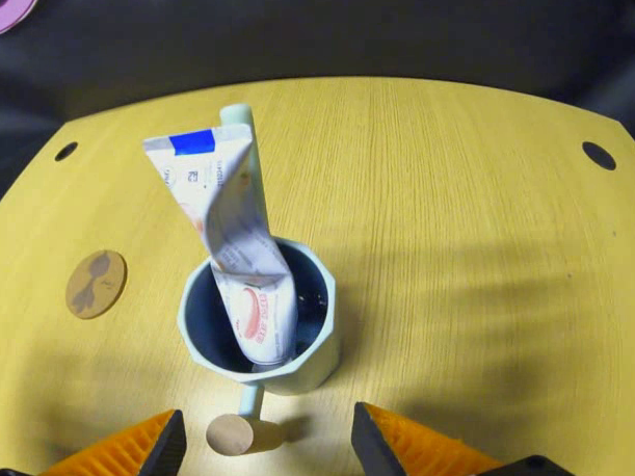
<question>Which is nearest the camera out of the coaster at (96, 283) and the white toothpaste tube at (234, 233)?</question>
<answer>white toothpaste tube</answer>
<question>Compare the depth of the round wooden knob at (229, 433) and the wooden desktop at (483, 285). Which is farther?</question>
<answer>wooden desktop</answer>
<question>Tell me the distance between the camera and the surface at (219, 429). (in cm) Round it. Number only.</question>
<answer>12</answer>
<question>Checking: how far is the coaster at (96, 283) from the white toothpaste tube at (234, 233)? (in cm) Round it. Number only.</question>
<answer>26</answer>
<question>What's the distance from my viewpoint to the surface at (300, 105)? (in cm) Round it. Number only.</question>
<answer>43</answer>
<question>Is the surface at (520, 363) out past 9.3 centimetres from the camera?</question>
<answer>yes</answer>
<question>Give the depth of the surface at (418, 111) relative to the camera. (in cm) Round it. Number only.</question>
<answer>40</answer>
